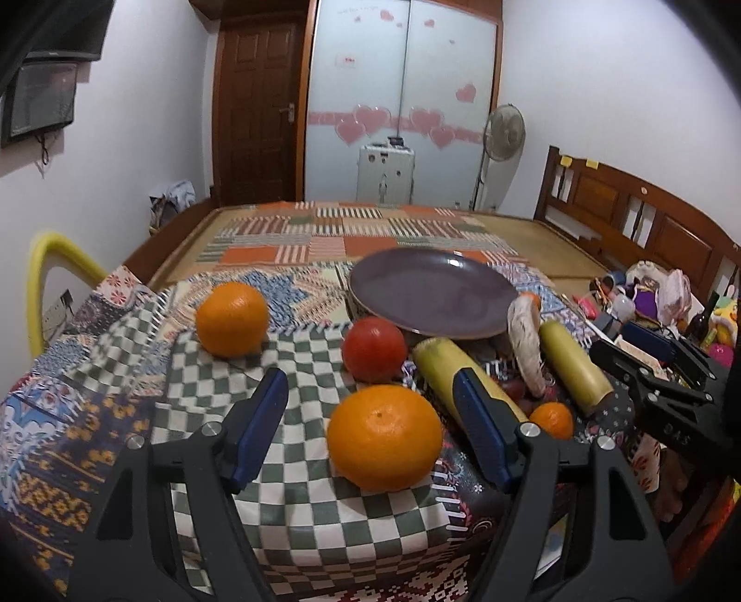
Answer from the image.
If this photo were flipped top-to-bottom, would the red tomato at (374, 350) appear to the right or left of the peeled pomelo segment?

Left.

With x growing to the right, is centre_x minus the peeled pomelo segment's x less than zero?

Yes.

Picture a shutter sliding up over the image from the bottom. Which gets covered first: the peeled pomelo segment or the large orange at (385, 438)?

The large orange.

